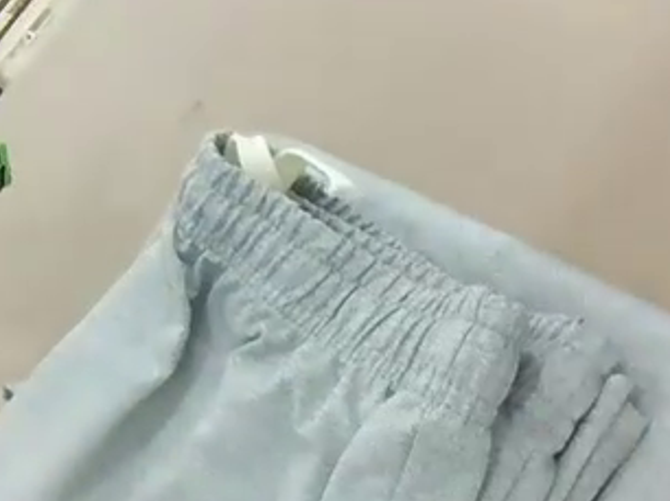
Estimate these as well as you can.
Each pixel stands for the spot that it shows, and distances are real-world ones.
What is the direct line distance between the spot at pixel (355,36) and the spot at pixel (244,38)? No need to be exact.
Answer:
10 centimetres
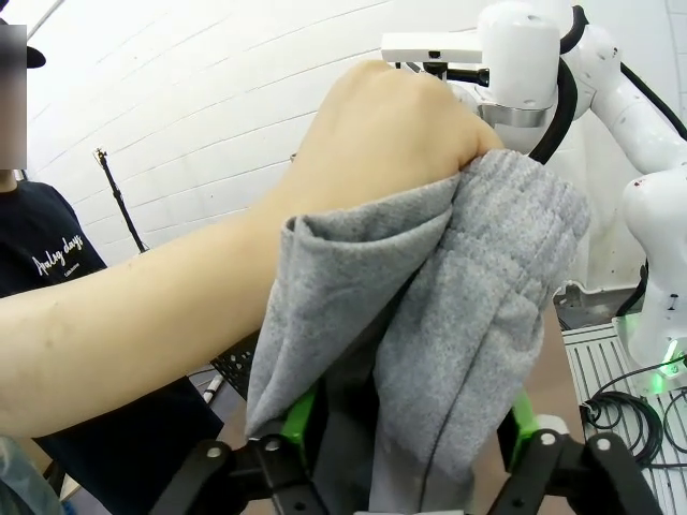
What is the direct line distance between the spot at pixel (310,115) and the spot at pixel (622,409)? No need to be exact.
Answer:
172 centimetres
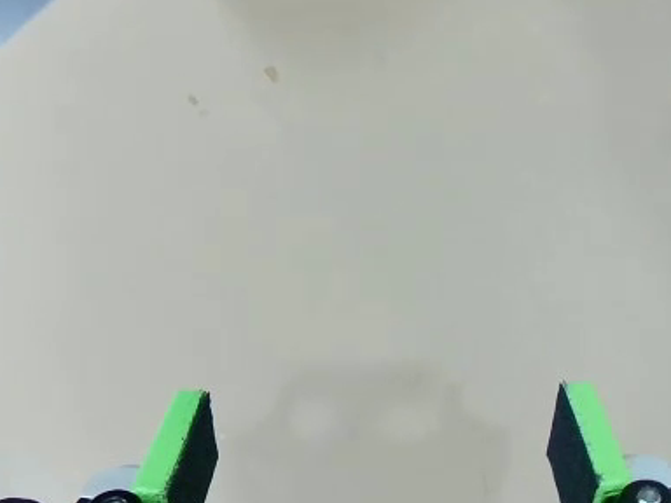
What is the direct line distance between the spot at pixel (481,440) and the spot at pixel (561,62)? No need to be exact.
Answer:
23 centimetres
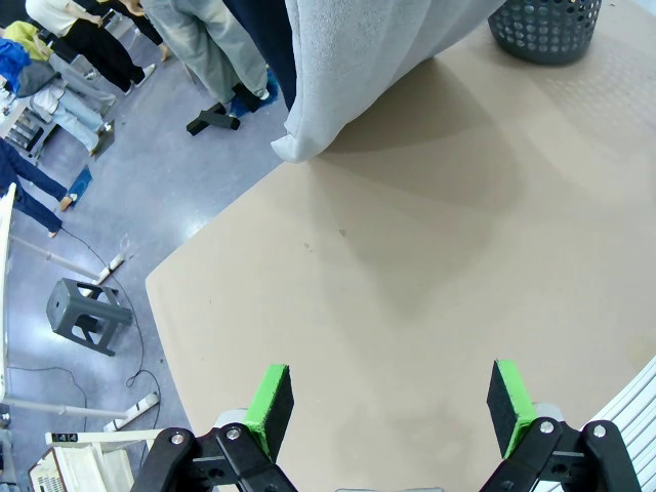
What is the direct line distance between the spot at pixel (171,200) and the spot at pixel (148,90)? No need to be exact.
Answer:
146 centimetres
